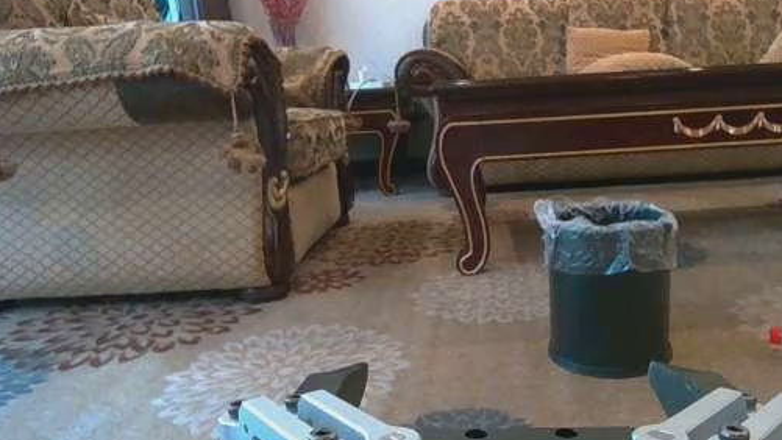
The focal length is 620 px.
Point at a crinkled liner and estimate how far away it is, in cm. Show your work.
Pixel: (595, 237)
Edge pixels: (543, 237), (676, 237)
Apparent span = 676 − 543 = 133 px
True span ≈ 22.3 cm
Distance from the camera = focal length × true span / apparent span = 620 × 22.3 / 133 = 104.0 cm
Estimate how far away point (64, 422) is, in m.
1.01
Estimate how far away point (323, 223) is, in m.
2.03
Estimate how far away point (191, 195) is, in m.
1.45
